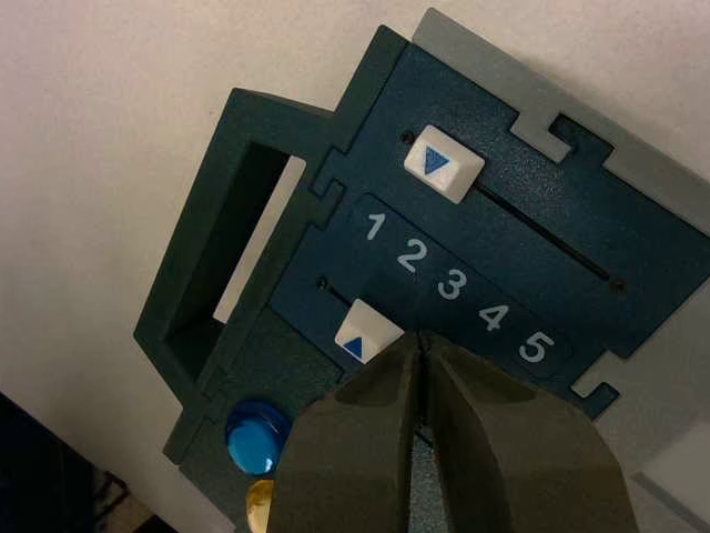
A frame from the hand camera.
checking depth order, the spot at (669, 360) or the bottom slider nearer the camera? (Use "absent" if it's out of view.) spot at (669, 360)
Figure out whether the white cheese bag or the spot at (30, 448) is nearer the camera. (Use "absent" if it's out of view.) absent
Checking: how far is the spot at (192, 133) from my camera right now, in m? 0.282
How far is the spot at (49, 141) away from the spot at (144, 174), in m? 0.089
